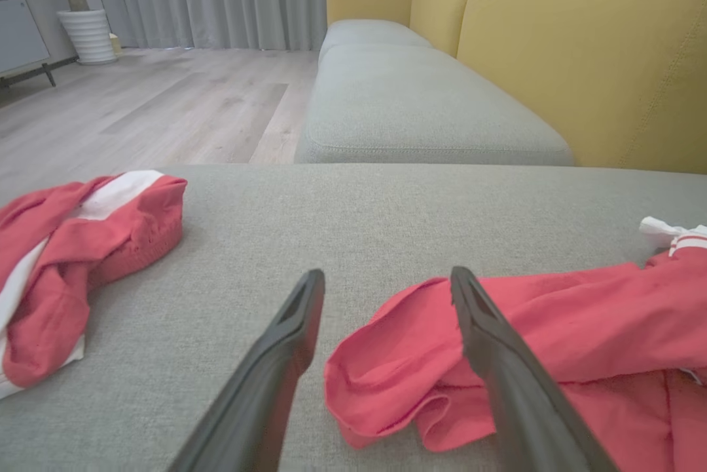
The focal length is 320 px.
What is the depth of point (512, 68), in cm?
94.8
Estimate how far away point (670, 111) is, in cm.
53.2
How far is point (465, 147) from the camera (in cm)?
59.1
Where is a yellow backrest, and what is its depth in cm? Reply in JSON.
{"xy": [660, 79], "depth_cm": 51.5}
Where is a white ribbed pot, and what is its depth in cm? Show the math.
Position in the image: (84, 23)
Edges: (71, 40), (109, 30)
Apparent span = √((109 - 71)² + (40 - 30)²) = 39 px
Actual span ≈ 27.9 cm
Distance from the camera = focal length · actual span / apparent span = 320 · 27.9 / 39 = 228.9 cm
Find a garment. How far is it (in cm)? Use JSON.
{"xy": [78, 233], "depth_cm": 22.1}
